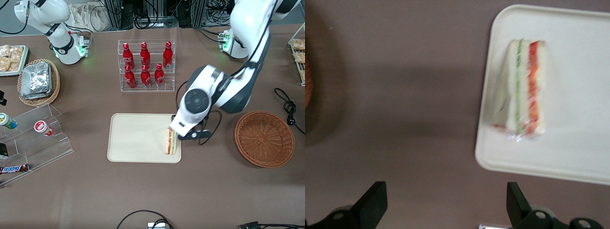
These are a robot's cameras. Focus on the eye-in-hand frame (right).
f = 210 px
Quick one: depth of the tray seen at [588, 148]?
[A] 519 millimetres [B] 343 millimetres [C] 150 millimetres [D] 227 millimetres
B
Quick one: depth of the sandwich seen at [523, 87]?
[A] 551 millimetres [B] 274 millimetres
B
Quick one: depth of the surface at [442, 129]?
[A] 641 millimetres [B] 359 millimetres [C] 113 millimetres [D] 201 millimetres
B
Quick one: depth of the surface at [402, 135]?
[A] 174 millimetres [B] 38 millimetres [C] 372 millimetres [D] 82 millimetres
C
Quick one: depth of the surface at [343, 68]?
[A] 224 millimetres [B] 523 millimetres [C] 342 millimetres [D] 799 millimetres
C
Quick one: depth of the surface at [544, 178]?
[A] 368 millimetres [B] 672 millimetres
A
